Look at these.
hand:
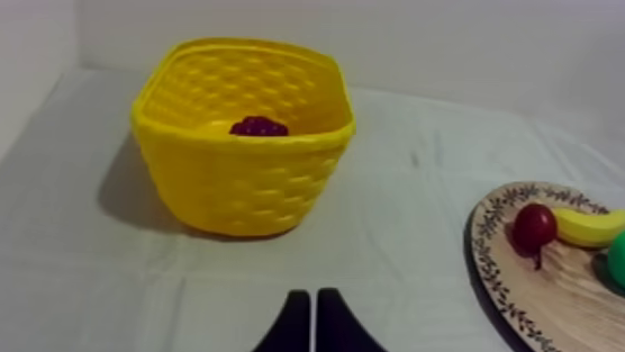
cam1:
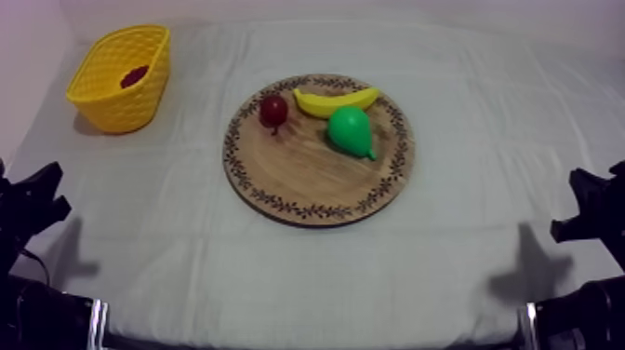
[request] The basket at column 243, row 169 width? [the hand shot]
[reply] About 17.6cm
